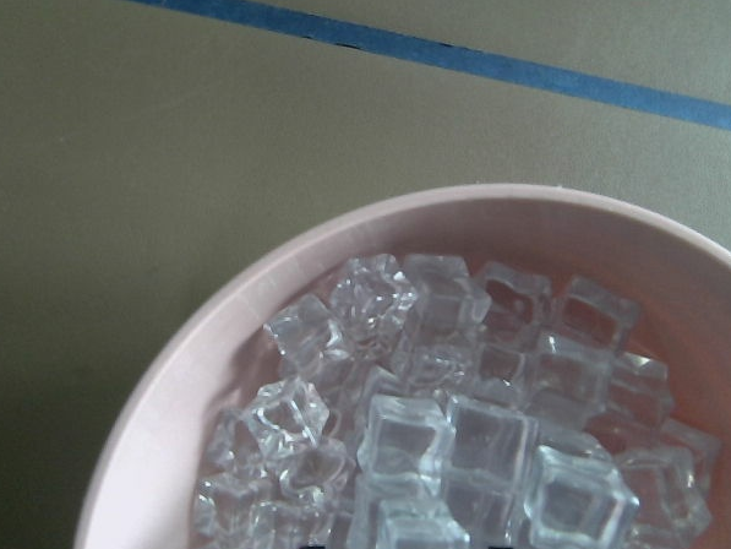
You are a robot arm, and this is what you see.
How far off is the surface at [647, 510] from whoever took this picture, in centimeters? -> ~17.7 centimeters.
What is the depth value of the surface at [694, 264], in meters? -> ~0.145 meters.
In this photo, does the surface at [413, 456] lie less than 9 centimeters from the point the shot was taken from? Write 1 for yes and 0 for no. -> 0
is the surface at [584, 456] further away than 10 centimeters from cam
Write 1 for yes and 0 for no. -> 1
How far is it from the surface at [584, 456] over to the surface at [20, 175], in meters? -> ~0.231 meters.
